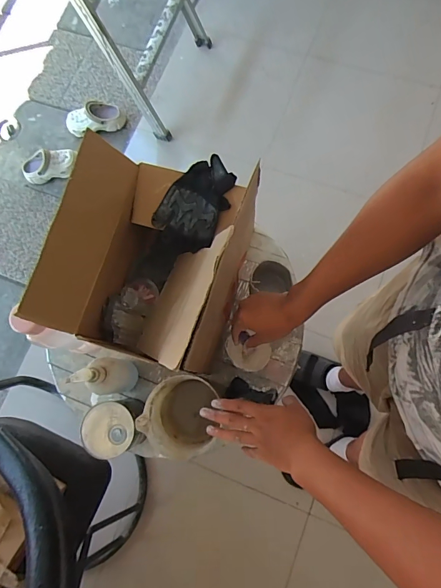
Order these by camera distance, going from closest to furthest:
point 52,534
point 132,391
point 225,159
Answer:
point 52,534 < point 132,391 < point 225,159

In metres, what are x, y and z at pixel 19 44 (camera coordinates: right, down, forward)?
(-1.070, -1.326, 2.008)

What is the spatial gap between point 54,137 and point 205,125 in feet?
2.405

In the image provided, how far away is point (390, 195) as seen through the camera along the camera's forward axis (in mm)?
431

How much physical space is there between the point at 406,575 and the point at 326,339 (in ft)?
3.842

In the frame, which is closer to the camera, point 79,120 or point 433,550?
point 433,550

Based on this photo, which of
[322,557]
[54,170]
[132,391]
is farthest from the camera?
[54,170]

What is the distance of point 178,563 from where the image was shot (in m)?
1.374

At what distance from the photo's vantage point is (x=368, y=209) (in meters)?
0.459

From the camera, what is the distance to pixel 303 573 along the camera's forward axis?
4.417 ft

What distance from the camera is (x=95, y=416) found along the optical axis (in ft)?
2.281

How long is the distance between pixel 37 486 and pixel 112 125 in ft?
5.050

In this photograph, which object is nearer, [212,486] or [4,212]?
[212,486]

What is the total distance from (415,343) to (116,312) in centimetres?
54.1

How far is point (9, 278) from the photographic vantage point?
5.400 feet

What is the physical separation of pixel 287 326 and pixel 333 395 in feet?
2.813

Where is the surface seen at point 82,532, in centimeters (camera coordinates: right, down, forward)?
(-36.7, 63.7, 100.8)

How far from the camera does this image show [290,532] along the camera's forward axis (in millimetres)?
1387

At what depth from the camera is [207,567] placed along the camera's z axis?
54.06 inches

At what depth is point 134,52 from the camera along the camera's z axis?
1890 mm

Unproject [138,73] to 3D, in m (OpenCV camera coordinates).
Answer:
(-0.323, -0.866, 1.487)

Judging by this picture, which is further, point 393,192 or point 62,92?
point 62,92

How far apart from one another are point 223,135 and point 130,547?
5.780 feet
